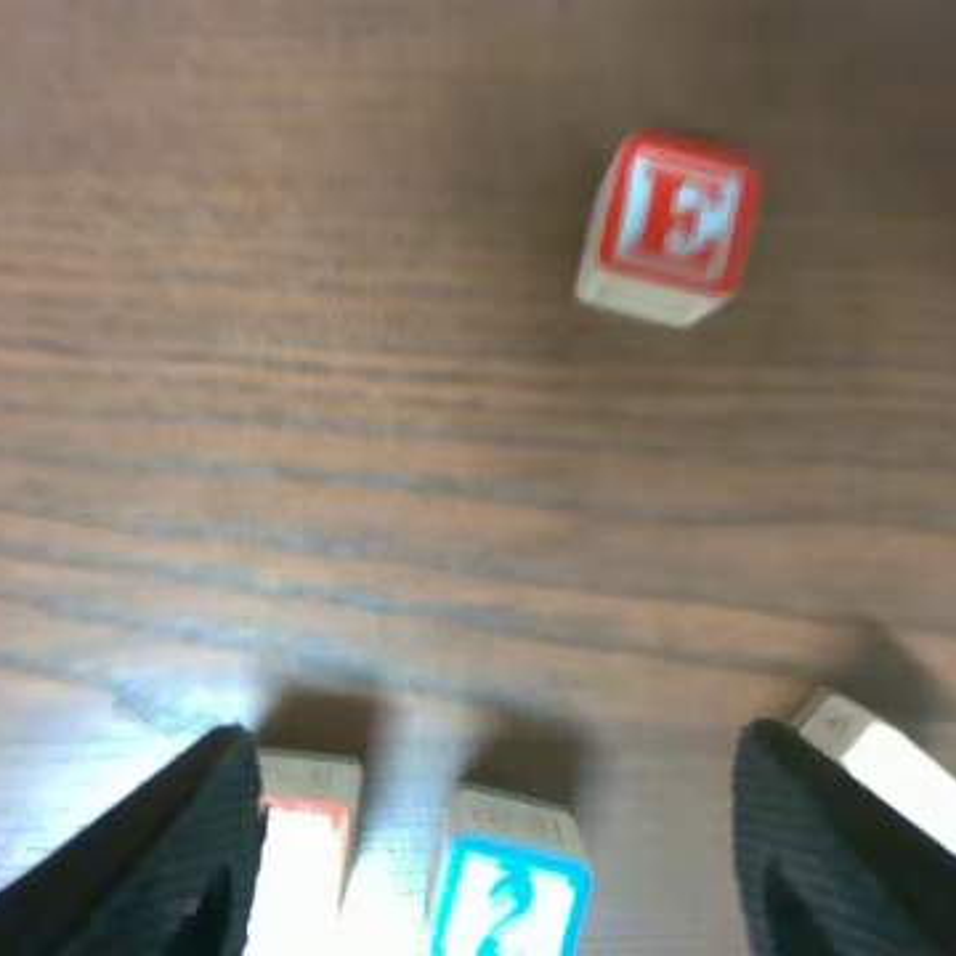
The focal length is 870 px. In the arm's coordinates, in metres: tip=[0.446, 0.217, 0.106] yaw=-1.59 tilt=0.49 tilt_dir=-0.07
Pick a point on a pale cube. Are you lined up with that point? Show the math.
Pale cube: at (888, 766)
Spot straight below the gripper: (474, 646)
Error right in the picture ≈ 0.086 m
Error up in the picture ≈ -0.020 m
Picture right, in the arm's axes = (cos(yaw), sin(yaw)) = (cos(-1.59), sin(-1.59)) = (-0.019, -1.000)
Picture up, in the arm's axes = (-sin(yaw), cos(yaw)) = (1.000, -0.019)
Move = error right × picture right + error up × picture up = 0.086 × (-0.019, -1.000) + (-0.020) × (1.000, -0.019) = (-0.022, -0.086) m
Goal = tip + move = (0.446, 0.217) + (-0.022, -0.086) = (0.424, 0.131) m
Length of the move = √((-0.022)² + (-0.086)²) = 0.089 m
Lined up (within 0.02 m)? 0.089 ≥ 0.02, so no
